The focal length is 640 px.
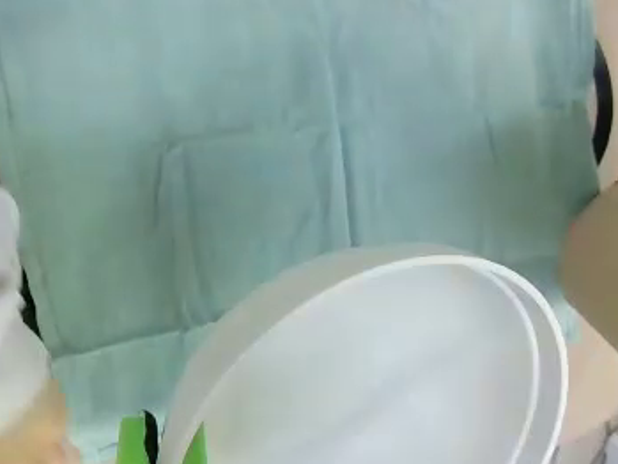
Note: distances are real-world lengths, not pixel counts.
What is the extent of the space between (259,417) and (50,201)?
21.6cm

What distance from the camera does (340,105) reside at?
1.225 ft

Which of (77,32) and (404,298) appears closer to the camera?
(404,298)

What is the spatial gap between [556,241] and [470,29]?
0.170m

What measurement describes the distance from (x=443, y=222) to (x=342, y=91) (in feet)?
0.368

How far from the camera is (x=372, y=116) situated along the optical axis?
0.382 m

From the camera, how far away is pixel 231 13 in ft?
1.111

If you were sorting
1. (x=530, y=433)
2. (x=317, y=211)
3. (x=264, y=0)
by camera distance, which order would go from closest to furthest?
(x=530, y=433)
(x=264, y=0)
(x=317, y=211)

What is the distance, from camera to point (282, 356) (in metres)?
0.153

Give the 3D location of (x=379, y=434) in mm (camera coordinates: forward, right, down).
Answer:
(174, 21, 56)

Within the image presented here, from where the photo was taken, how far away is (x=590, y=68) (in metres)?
0.417

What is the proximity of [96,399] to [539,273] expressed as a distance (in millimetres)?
317

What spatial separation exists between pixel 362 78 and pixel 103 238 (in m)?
0.176

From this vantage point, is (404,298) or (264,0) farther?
(264,0)

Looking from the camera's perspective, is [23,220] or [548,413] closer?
[548,413]

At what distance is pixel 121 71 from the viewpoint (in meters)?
0.324

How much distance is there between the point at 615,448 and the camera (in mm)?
1935

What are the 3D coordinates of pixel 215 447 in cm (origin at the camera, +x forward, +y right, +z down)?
(15.4, -2.3, 5.4)

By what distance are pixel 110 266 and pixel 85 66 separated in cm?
11.1

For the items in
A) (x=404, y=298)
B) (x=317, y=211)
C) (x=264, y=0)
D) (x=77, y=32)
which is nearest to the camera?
(x=404, y=298)

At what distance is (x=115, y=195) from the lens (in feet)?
1.106

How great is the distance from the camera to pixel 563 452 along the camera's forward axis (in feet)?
6.245

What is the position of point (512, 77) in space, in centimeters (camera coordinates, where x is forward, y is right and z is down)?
(41.5, 13.9, -10.5)
